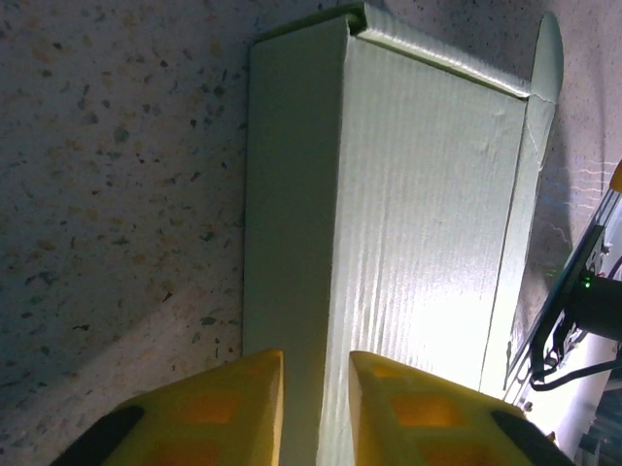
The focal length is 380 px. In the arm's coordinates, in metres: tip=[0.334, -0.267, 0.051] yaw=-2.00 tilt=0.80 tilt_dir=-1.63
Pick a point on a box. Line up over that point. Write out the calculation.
Box: at (396, 149)
Going straight down, the gripper lands at: (313, 369)
Offset right in the picture: about 0.022 m
Offset up in the picture: about 0.053 m
Picture right, in the arm's axes = (cos(yaw), sin(yaw)) = (cos(-2.00), sin(-2.00)) = (-0.416, -0.909)
Picture up, in the arm's axes = (-sin(yaw), cos(yaw)) = (0.909, -0.416)
Move = offset right * picture right + offset up * picture up = 0.022 * (-0.416, -0.909) + 0.053 * (0.909, -0.416) = (0.039, -0.042) m
Target = tip + move = (0.334, -0.267) + (0.039, -0.042) = (0.373, -0.309) m
Distance to move = sqrt(0.039^2 + (-0.042)^2) = 0.057 m
Lined up to begin with (within 0.02 m)? 0.057 >= 0.02, so no
